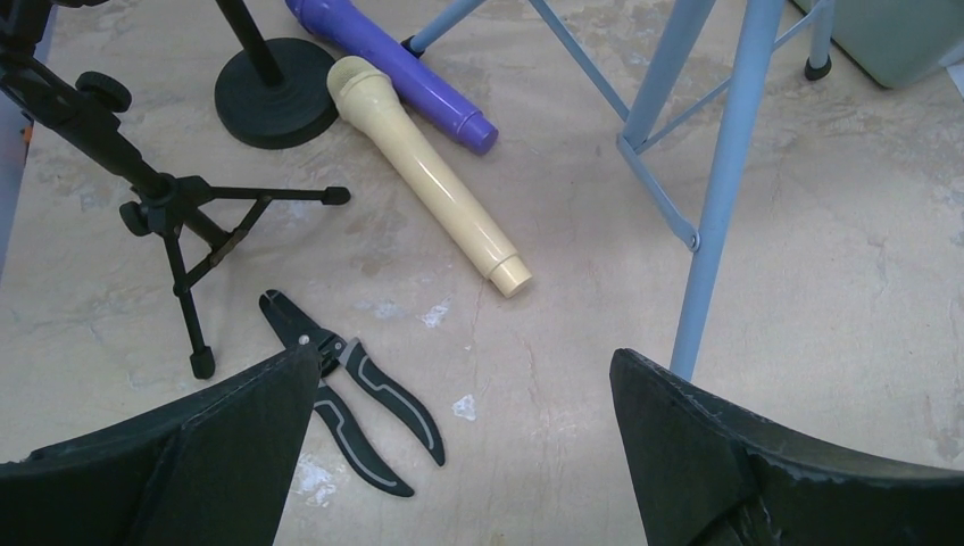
Of left or right, which half of the picture contains the part of the tripod holder at (72, 110)? Answer in JSON. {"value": "left"}
Rotating the image by a half turn, which half holds the tripod holder at (72, 110), left or right? Answer in JSON. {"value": "right"}
